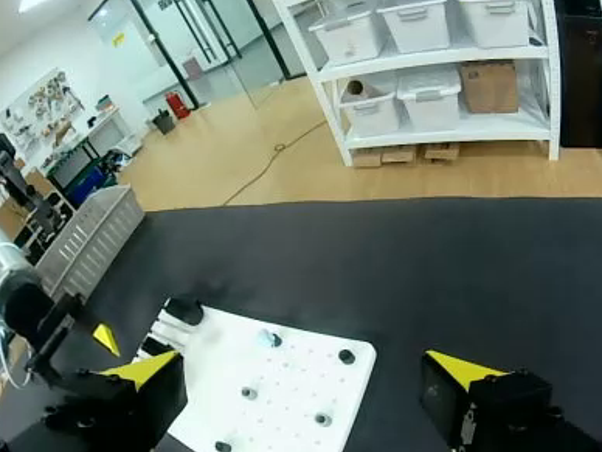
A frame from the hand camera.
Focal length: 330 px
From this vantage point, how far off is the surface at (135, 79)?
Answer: Along the camera's viewing axis, the surface at (135, 79) is 4.12 m out.
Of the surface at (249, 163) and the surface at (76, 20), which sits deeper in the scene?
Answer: Ranking the surface at (249, 163) and the surface at (76, 20) by depth, the farther comes out as the surface at (76, 20).
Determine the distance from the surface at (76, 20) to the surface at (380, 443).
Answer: The surface at (76, 20) and the surface at (380, 443) sit about 5.56 m from each other.
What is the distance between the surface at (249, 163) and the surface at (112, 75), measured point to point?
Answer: Taking depth into account, the surface at (249, 163) and the surface at (112, 75) are 3.41 m apart.
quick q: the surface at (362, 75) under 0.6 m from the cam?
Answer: No
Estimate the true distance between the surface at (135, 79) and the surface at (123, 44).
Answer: The actual distance between the surface at (135, 79) and the surface at (123, 44) is close to 0.62 m.
